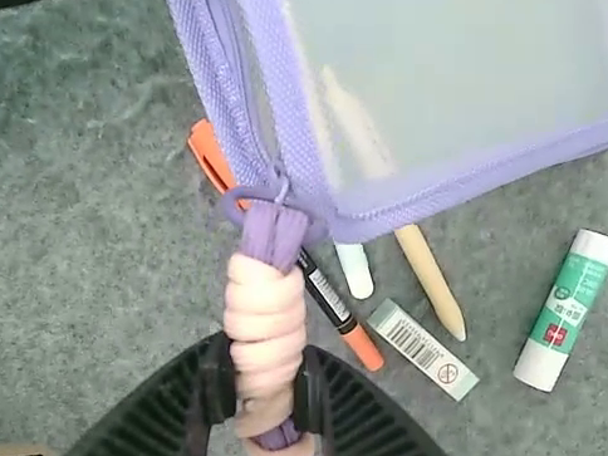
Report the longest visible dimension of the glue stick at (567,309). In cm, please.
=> approx. 8 cm
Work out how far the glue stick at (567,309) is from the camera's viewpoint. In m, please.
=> approx. 0.28 m
